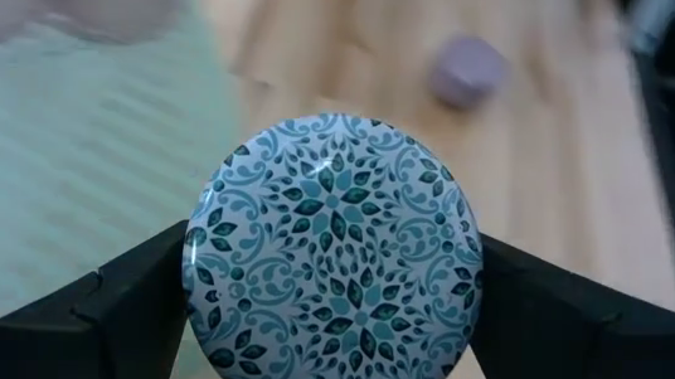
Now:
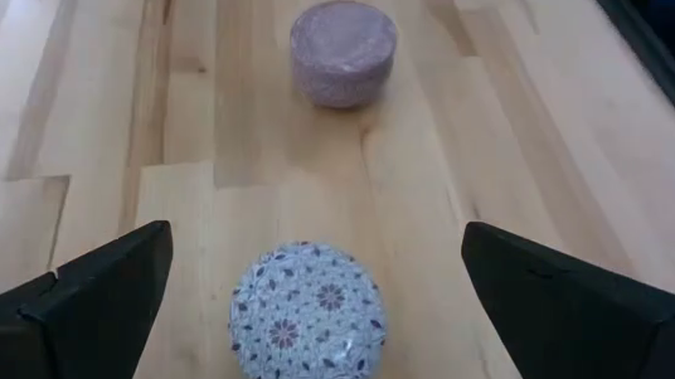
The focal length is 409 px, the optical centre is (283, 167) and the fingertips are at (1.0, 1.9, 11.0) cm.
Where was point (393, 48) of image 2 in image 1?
[496, 79]
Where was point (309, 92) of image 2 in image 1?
[434, 87]
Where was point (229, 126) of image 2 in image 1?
[378, 91]
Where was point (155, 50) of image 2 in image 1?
[335, 22]
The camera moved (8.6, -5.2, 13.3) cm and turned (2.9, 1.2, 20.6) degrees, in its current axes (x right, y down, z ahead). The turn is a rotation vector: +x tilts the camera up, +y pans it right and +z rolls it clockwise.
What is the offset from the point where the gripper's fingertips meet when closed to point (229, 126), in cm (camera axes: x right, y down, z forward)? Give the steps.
In image 1: (378, 91)
Lens distortion: small
Corrected for the turn = (378, 91) rotated by (-2.9, -1.2, -20.6) degrees = (340, 85)
Shift in x = 340 - 229 = 111 px
Pixels from centre = 340 - 283 = 57 px
Depth = (focal length * move right - pixels from centre * move ahead) / shift = (409 * 8.6 - 57 * 13.3) / 111 = (3517.4 - 758.1) / 111 = 2759.3 / 111 = 24.9 cm
Right of the camera = (x - centre x) * depth / focal length = (229 - 283) * 24.9 / 409 = -3.3 cm
Down from the camera = (y - centre y) * depth / focal length = (126 - 167) * 24.9 / 409 = -2.5 cm
Offset = (right, down, depth) - fingertips = (-3.3, -2.5, 24.9) - (1.0, 1.9, 11.0) = (-4.3, -4.4, 13.9) cm
Between the fingers? no
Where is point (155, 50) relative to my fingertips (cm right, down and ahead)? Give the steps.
In image 1: (335, 22)
Lens distortion: small
Corrected for the turn = (335, 22) rotated by (-2.9, -1.2, -20.6) degrees = (276, 37)
Shift in x = 276 - 155 = 121 px
Pixels from centre = 276 - 283 = -7 px
Depth = (focal length * move right - pixels from centre * move ahead) / shift = (409 * 8.6 - (-7) * 13.3) / 121 = (3517.4 - (-93.1)) / 121 = 3610.5 / 121 = 29.8 cm
Right of the camera = (x - centre x) * depth / focal length = (155 - 283) * 29.8 / 409 = -9.3 cm
Down from the camera = (y - centre y) * depth / focal length = (50 - 167) * 29.8 / 409 = -8.5 cm
Offset = (right, down, depth) - fingertips = (-9.3, -8.5, 29.8) - (1.0, 1.9, 11.0) = (-10.3, -10.4, 18.8) cm
Between the fingers? no
